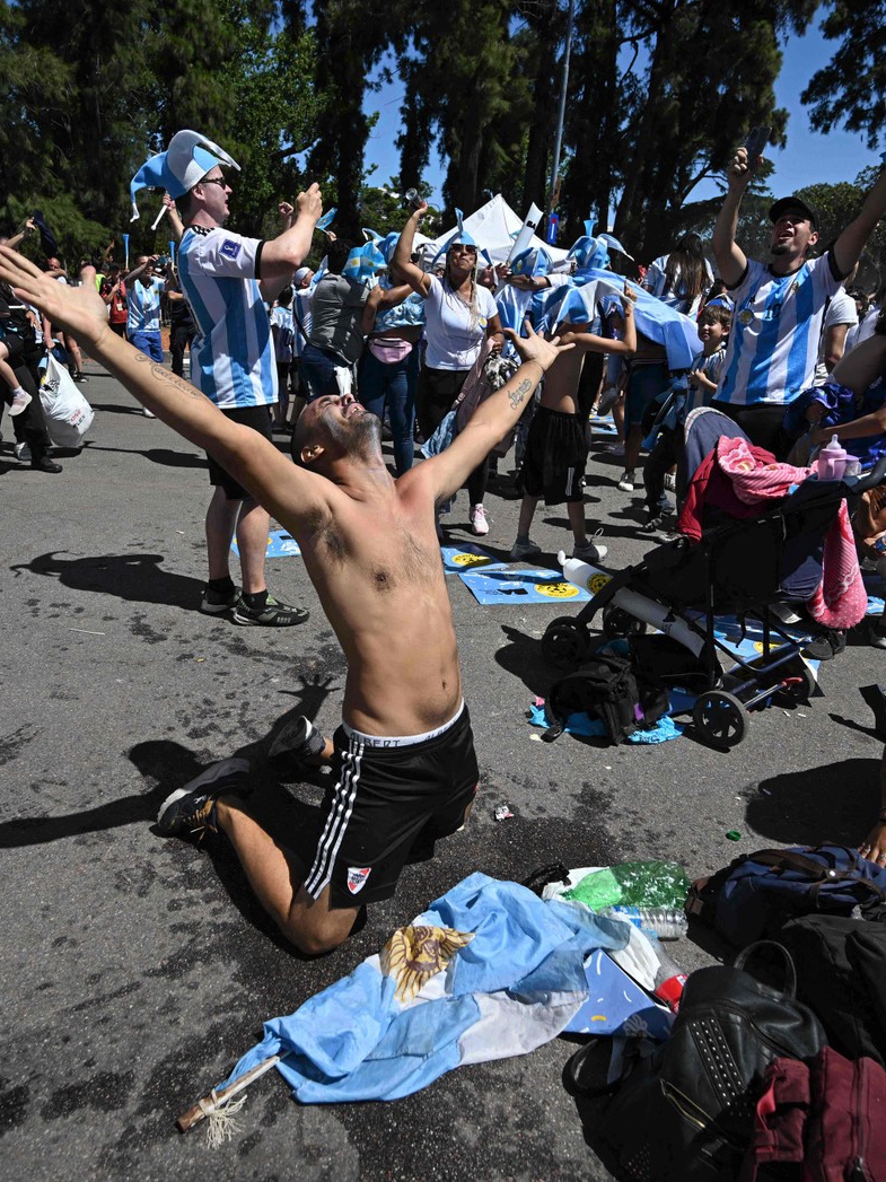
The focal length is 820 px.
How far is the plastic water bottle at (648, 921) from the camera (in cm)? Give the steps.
Edge pixels: (610, 913), (687, 916)
Physical size: about 23.8 cm
Size in the image = sqrt((687 - 610)^2 + (916 - 913)^2) = 77 px
Distance = focal length * physical size / size in the image = 820 * 23.8 / 77 = 253.5 cm
